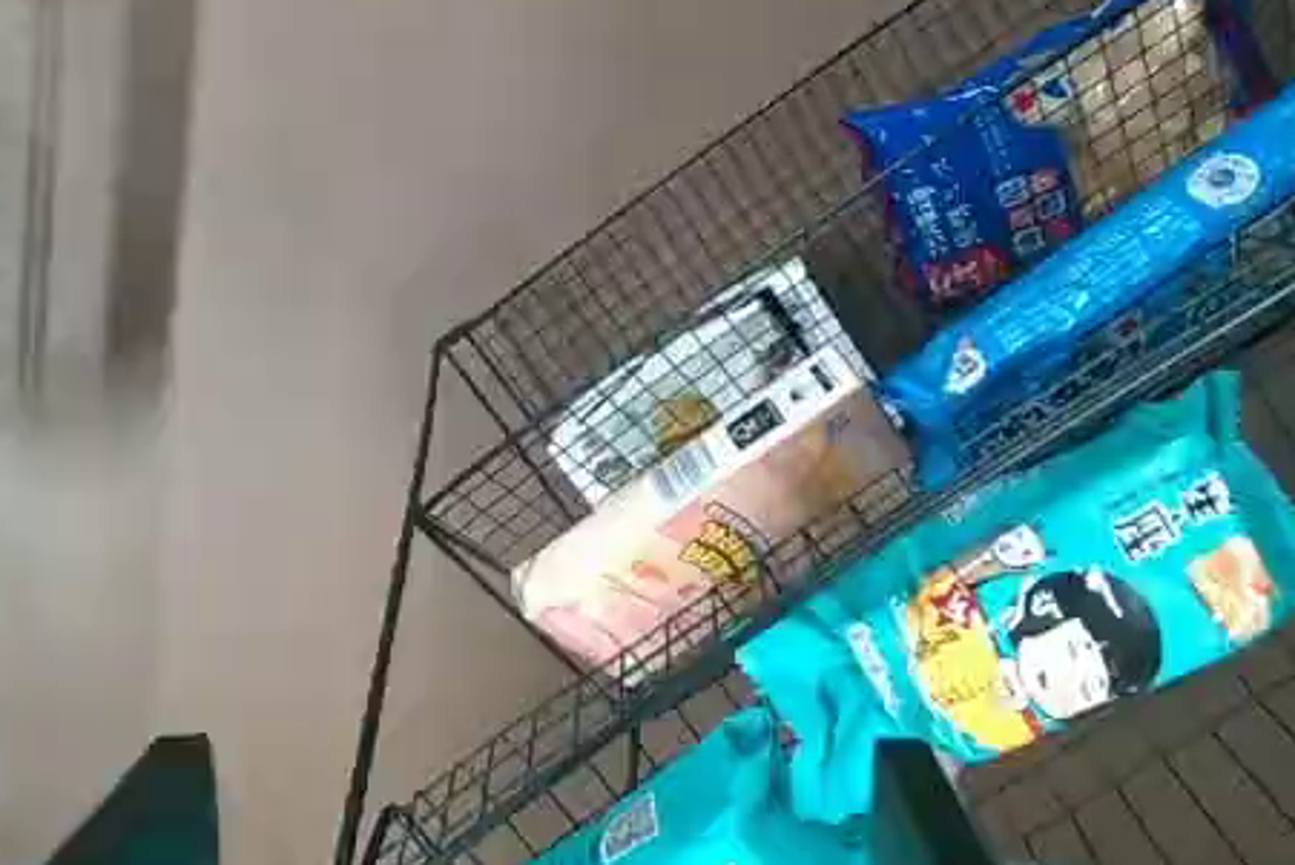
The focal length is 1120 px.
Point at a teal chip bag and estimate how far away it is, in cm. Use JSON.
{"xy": [1109, 570], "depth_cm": 22.5}
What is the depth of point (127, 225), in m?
0.62
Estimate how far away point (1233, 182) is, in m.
0.38
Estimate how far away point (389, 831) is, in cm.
26.5
